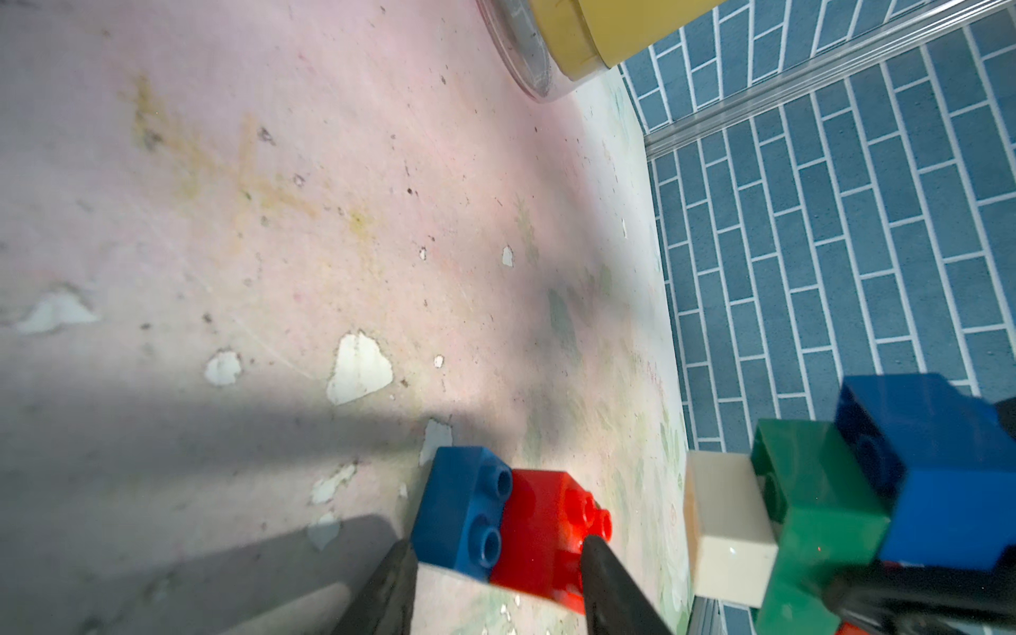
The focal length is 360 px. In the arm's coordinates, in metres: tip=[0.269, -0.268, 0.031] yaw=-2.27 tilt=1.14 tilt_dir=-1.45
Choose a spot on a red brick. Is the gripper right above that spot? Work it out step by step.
Red brick: at (542, 532)
Going straight down, the gripper lands at: (496, 542)
Error right in the image ~ 0.008 m
Error up in the image ~ 0.001 m
Image right, in the arm's axes = (cos(yaw), sin(yaw)) = (cos(-2.27), sin(-2.27)) = (-0.644, -0.765)
Image up, in the arm's axes = (-sin(yaw), cos(yaw)) = (0.765, -0.644)
Move = error right * image right + error up * image up = 0.008 * (-0.644, -0.765) + 0.001 * (0.765, -0.644) = (-0.004, -0.007) m
New position = tip + move = (0.269, -0.268) + (-0.004, -0.007) = (0.265, -0.275) m
Distance to move = sqrt((-0.004)**2 + (-0.007)**2) = 0.008 m
Lined up (within 0.02 m)? 0.008 < 0.02, so yes
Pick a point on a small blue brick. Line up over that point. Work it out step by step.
Small blue brick: at (462, 511)
Going straight down, the gripper lands at: (496, 542)
Error right in the image ~ -0.007 m
Error up in the image ~ 0.007 m
Image right, in the arm's axes = (cos(yaw), sin(yaw)) = (cos(-2.27), sin(-2.27)) = (-0.644, -0.765)
Image up, in the arm's axes = (-sin(yaw), cos(yaw)) = (0.765, -0.644)
Move = error right * image right + error up * image up = -0.007 * (-0.644, -0.765) + 0.007 * (0.765, -0.644) = (0.010, 0.001) m
New position = tip + move = (0.269, -0.268) + (0.010, 0.001) = (0.279, -0.267) m
Distance to move = sqrt(0.010**2 + 0.001**2) = 0.010 m
Lined up before moving (within 0.02 m)? 0.010 < 0.02, so yes
